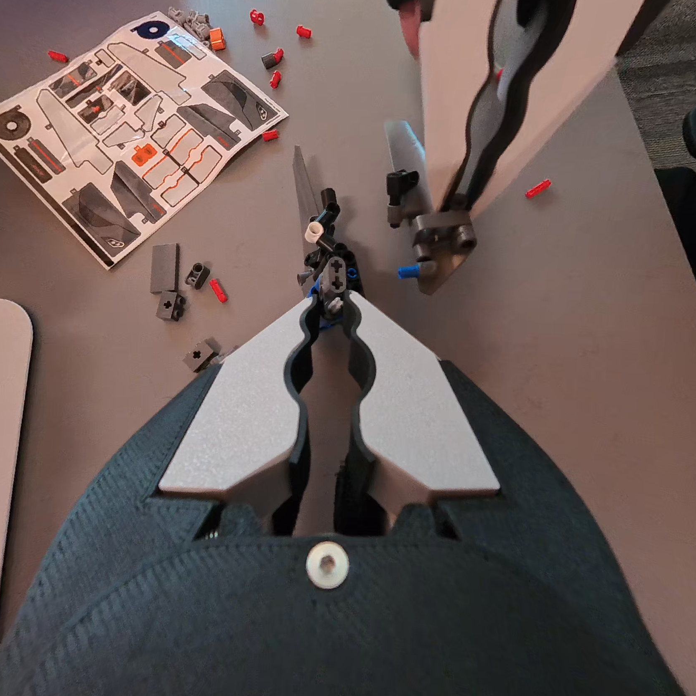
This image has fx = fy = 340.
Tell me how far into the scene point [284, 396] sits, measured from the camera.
About 8.3 cm.
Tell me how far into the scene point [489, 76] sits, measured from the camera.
About 11.1 cm.
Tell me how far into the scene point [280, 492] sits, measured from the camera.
About 7.2 cm.
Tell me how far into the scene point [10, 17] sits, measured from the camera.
About 25.2 cm.
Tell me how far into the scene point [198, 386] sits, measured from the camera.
About 8.5 cm.
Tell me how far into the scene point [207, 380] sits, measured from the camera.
About 8.7 cm.
